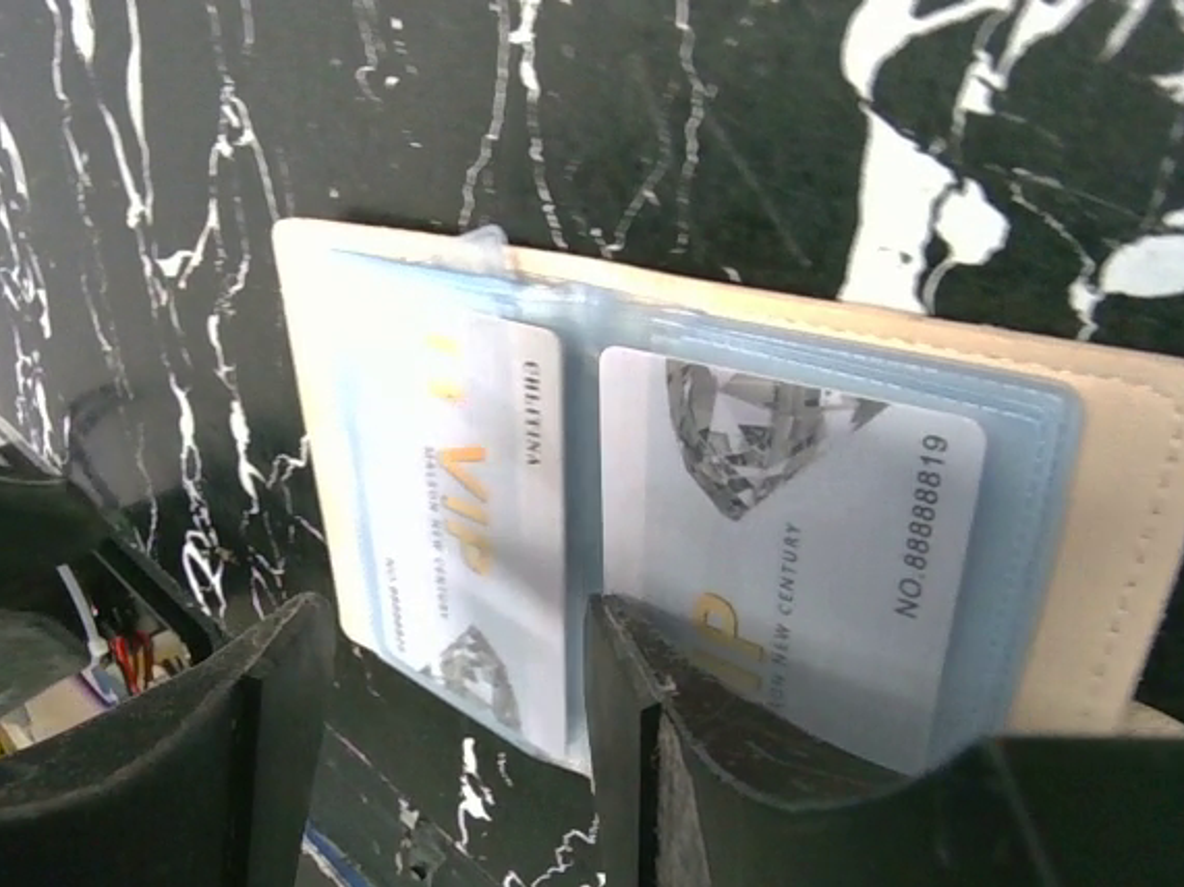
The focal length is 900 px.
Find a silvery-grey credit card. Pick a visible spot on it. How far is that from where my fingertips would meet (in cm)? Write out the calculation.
Where the fingertips would meet: pixel (451, 613), depth ≈ 14.9 cm
Silvery-grey credit card: pixel (786, 488), depth ≈ 12.1 cm
Ahead = object depth - fingertip depth = 12.1 - 14.9 = -2.8 cm
Right of the fingertips ≈ 4.7 cm
Down from the fingertips ≈ -2.0 cm
Distance = sqrt(ahead^2 + right^2 + down^2) = sqrt((-2.8)^2 + 4.7^2 + (-2.0)^2) = 5.8 cm
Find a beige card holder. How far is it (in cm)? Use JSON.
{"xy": [1153, 398], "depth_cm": 9.1}
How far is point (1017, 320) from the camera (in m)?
0.099
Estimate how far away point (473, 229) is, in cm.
15.5
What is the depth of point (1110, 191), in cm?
8.9
